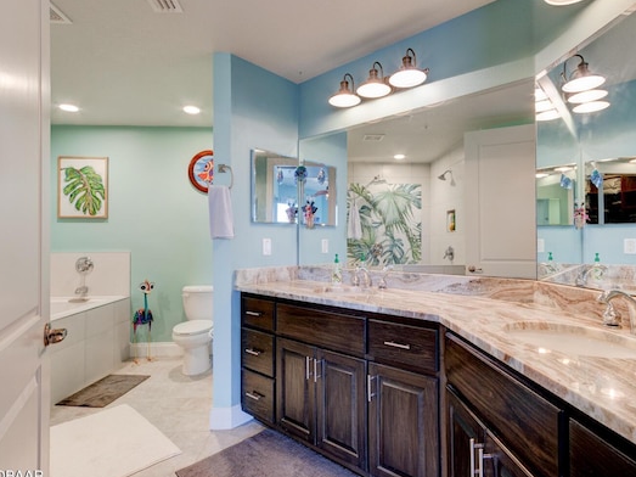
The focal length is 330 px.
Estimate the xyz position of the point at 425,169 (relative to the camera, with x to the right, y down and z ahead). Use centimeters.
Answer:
(68, -43, 208)

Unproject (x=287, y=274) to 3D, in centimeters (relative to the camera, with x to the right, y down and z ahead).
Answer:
(-23, 28, 260)

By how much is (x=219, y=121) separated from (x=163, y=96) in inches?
40.8

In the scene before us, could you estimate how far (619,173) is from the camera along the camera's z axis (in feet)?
4.07

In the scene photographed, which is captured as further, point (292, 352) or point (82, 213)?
point (82, 213)

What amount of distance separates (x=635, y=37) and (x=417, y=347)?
1.43 m

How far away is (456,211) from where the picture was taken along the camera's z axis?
1940mm

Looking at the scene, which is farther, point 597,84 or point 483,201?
point 483,201

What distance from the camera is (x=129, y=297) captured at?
3629mm

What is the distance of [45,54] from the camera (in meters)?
1.06

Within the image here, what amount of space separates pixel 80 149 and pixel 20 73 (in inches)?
134

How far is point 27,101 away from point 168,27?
143 cm

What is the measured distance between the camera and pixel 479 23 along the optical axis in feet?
5.76

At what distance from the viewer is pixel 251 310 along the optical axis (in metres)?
2.23

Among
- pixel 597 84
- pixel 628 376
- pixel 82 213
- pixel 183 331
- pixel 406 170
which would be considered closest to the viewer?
pixel 628 376

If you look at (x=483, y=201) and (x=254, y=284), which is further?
(x=254, y=284)

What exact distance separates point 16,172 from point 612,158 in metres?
1.94

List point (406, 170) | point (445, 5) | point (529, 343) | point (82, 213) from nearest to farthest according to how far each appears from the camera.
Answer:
point (529, 343)
point (445, 5)
point (406, 170)
point (82, 213)

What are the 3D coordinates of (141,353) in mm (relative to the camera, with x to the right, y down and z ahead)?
(-1846, 1213, 3632)

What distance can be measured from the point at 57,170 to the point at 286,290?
3.13 m

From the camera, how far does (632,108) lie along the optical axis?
3.88 feet

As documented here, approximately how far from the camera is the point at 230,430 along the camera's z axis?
7.27 ft

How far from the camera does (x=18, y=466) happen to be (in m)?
0.85
